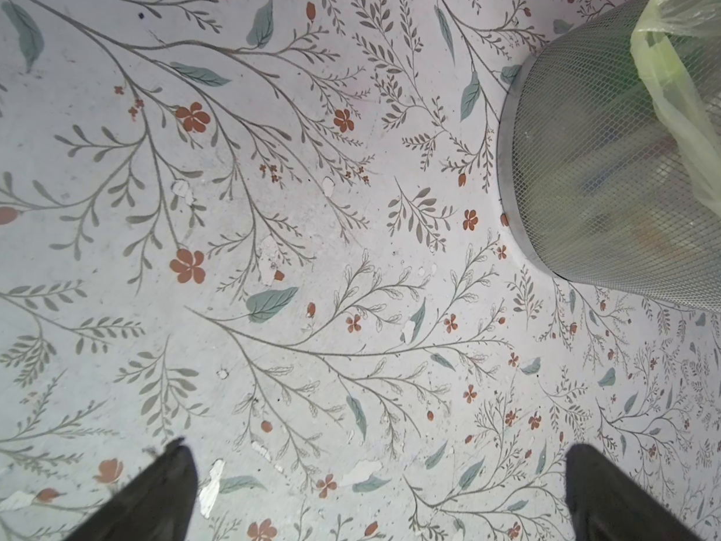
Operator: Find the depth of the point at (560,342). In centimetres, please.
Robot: 36.7
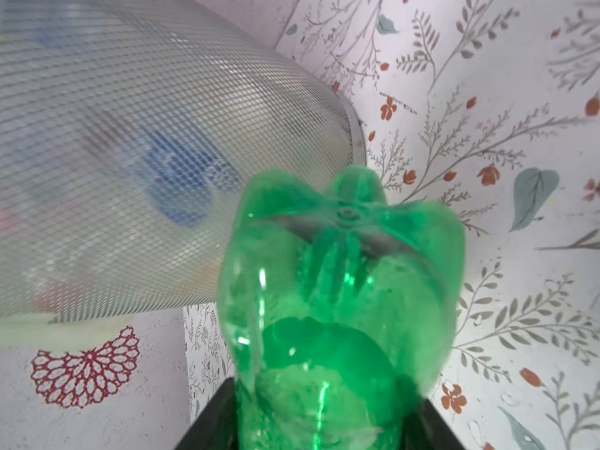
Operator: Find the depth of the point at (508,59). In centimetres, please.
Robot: 16.7
